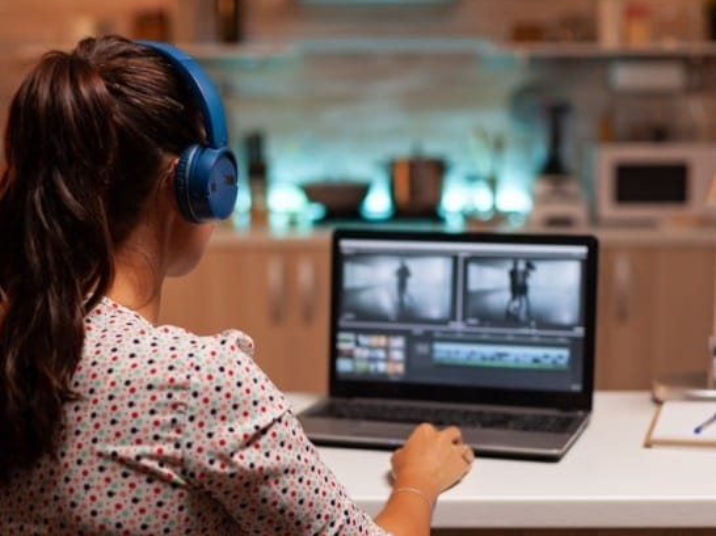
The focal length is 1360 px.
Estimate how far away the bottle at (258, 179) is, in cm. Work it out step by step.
Edge pixels: (254, 130), (261, 228)
True span: about 34.6 cm
Span in pixels = sqrt((261 - 254)^2 + (228 - 130)^2) = 98 px
Depth = focal length * true span / span in pixels = 1360 * 34.6 / 98 = 480.2 cm
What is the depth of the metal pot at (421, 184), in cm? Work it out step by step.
Edge pixels: (417, 155), (417, 218)
True span: about 21.9 cm
Span in pixels = 218 - 155 = 63 px
Depth = focal length * true span / span in pixels = 1360 * 21.9 / 63 = 472.8 cm
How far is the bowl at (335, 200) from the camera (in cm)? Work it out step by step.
Edge pixels: (301, 189), (369, 189)
True span: about 23.3 cm
Span in pixels = 369 - 301 = 68 px
Depth = focal length * true span / span in pixels = 1360 * 23.3 / 68 = 466.0 cm
